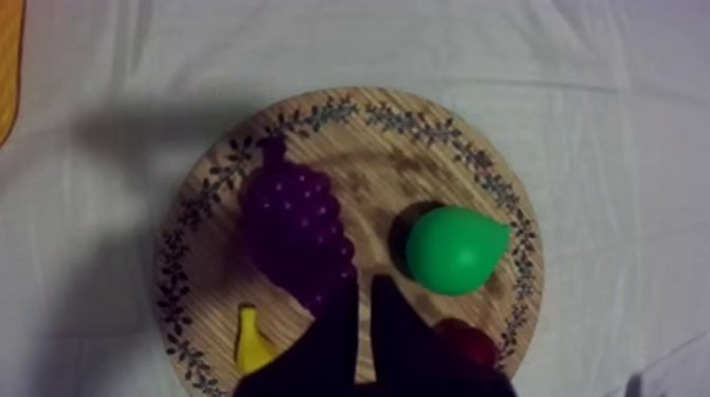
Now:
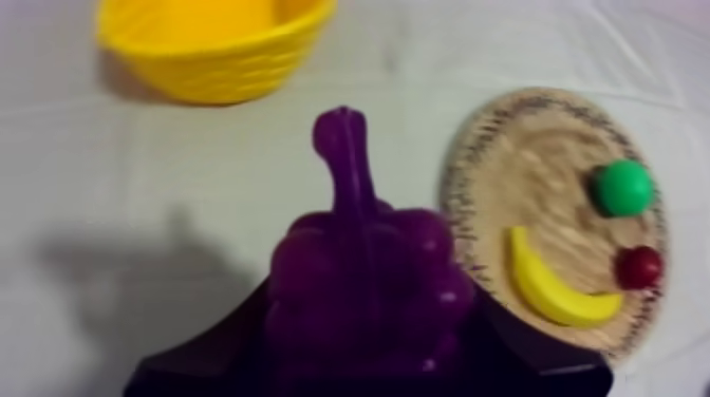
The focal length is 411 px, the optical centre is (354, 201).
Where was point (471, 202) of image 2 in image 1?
[187, 276]
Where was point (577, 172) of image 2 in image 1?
[381, 216]
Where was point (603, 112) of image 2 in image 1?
[452, 116]
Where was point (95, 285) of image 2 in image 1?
out of view
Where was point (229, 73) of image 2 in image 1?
out of view
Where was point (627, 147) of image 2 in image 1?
[488, 169]
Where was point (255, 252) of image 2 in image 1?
out of view
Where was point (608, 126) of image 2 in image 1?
[457, 138]
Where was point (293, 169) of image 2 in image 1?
[13, 235]
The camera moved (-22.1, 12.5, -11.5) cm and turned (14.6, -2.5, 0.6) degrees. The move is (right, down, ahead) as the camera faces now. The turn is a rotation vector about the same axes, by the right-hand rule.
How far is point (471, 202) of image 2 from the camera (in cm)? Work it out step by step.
Match in image 1: (187, 276)
Lens distortion: too large to triangulate
Estimated depth ≈ 37.8 cm
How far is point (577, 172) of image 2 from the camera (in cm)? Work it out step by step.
Match in image 1: (381, 216)
Lens distortion: too large to triangulate
Estimated depth ≈ 41.9 cm
